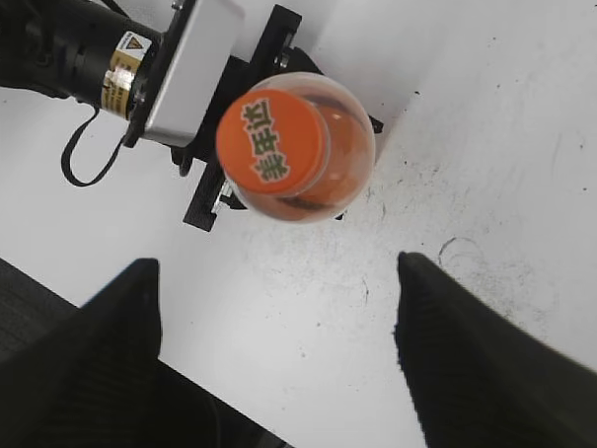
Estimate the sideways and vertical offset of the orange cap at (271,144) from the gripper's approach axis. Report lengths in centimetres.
0.1 cm to the left / 3.0 cm up.
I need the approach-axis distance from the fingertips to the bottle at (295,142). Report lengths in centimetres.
Approx. 2.6 cm.
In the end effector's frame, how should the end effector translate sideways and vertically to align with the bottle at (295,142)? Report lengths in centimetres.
0.5 cm to the right / 3.1 cm up.
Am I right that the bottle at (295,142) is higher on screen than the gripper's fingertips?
Yes.
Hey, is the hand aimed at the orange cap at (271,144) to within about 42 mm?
Yes.
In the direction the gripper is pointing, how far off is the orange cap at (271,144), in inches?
Approx. 1.0 in.
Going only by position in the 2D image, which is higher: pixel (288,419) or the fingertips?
The fingertips.
